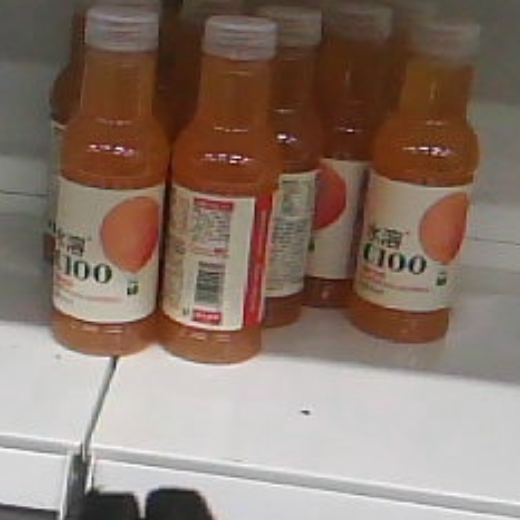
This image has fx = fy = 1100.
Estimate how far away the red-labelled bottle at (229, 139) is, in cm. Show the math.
Physical span ≈ 19.7 cm
Edge pixels: (204, 360), (243, 16)
Span in pixels = √((243 − 204)² + (360 − 16)²) = 346 px
Distance from the camera = focal length × physical span / span in pixels = 1100 × 19.7 / 346 = 62.6 cm
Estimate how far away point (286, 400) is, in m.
0.621
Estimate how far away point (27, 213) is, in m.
0.871
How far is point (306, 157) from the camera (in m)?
0.661
